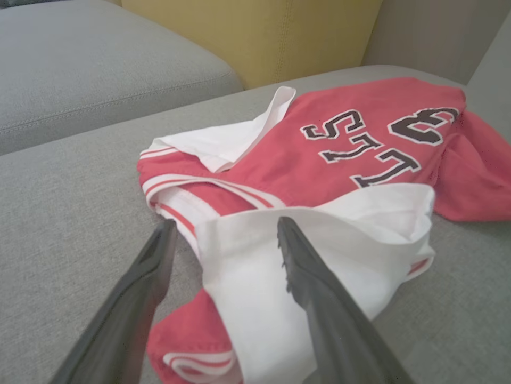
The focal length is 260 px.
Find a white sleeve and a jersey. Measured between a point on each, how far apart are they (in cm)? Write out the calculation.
White sleeve: at (219, 144), depth ~ 22.8 cm
Jersey: at (385, 131), depth ~ 21.2 cm
Gap in the image plane ~ 13.8 cm
Depth gap = 22.8 - 21.2 = 1.6 cm
Total distance = sqrt(gap in the image plane**2 + depth gap**2) = sqrt(13.8**2 + 1.6**2) = 13.9 cm
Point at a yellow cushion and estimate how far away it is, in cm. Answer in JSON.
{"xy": [281, 39], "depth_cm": 51.0}
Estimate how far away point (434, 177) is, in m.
0.195
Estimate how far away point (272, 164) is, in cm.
17.2
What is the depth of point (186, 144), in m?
0.228
